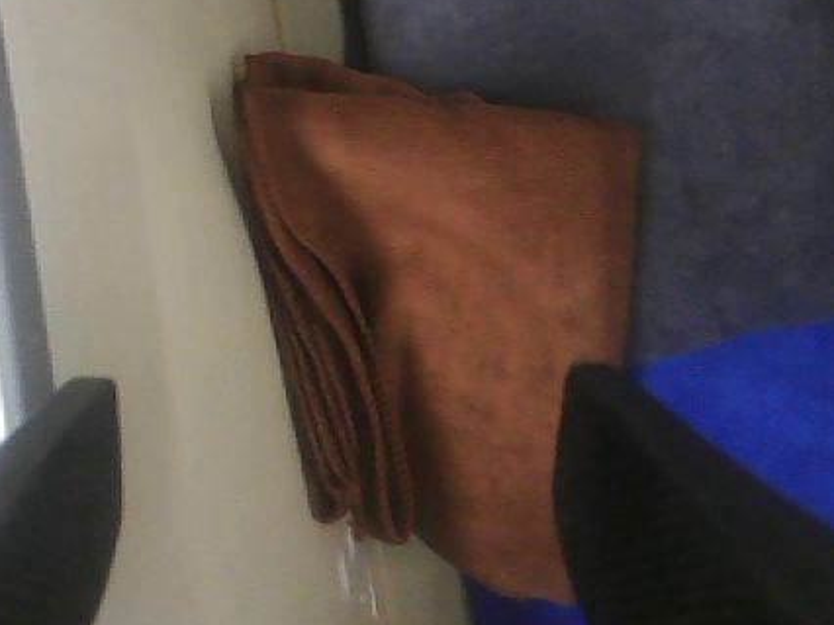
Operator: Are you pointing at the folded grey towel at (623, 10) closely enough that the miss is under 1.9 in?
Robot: no
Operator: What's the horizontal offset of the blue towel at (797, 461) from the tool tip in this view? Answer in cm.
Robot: right: 15.4 cm
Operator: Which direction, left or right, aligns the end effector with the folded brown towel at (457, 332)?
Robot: right
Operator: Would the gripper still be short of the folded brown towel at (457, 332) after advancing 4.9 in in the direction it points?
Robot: yes
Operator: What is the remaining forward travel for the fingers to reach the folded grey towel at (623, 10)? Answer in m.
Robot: approximately 0.223 m
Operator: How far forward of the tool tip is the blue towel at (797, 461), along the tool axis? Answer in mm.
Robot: approximately 161 mm
